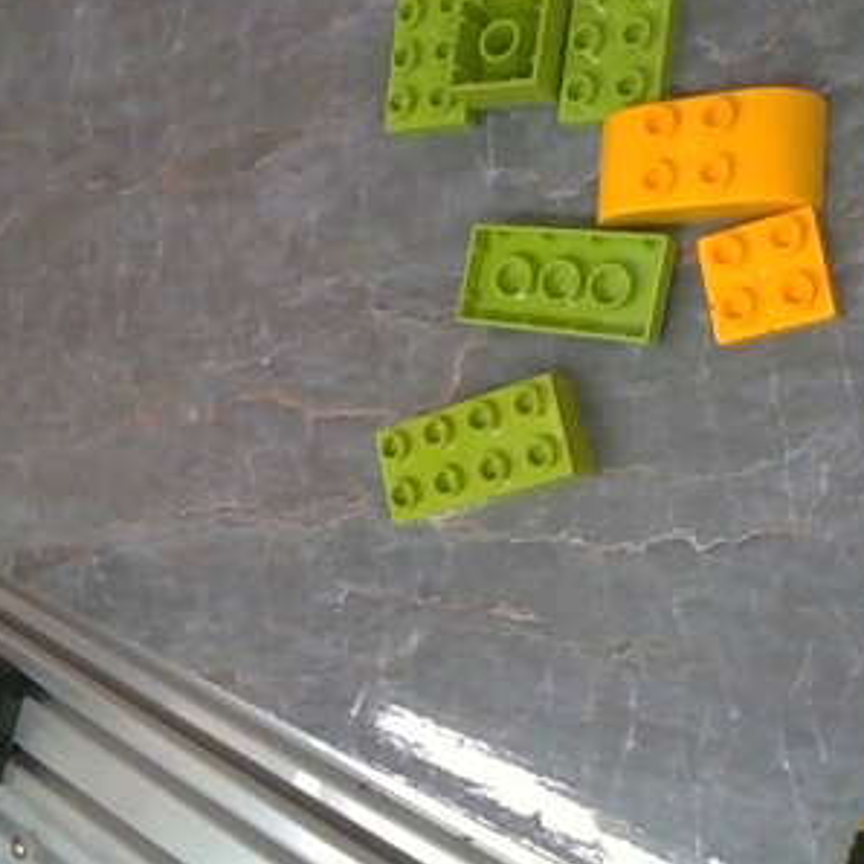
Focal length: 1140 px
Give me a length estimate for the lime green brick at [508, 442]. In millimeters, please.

It comes to about 66 mm.

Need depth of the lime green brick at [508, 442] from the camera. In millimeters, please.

About 344 mm from the camera.

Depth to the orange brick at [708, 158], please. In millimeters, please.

312 mm from the camera.

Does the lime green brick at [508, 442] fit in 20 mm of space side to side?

No.

